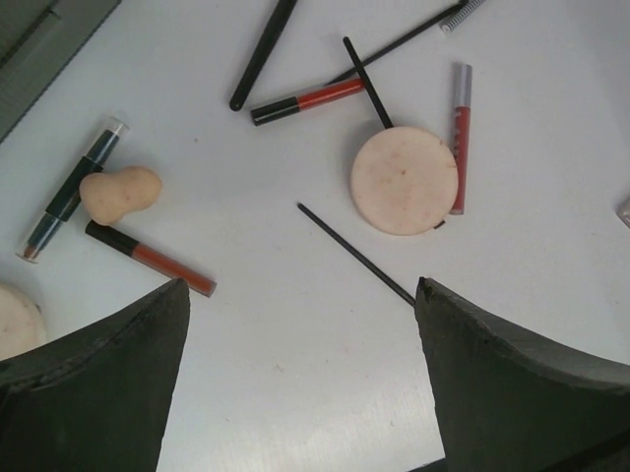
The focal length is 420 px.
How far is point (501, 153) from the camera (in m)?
0.38
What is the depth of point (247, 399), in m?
0.32
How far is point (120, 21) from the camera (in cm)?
33.8
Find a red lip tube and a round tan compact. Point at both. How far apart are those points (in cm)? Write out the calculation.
Red lip tube: at (290, 105), depth ≈ 33.8 cm
Round tan compact: at (404, 174), depth ≈ 33.8 cm
Offset in the image plane ≈ 10.6 cm
Depth offset = 33.8 − 33.8 = 0.0 cm
Straight-line distance = √(offset in the image plane² + depth offset²) = √(10.6² + 0.0²) = 10.6 cm
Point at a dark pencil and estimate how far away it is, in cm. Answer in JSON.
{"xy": [383, 277], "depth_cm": 34.6}
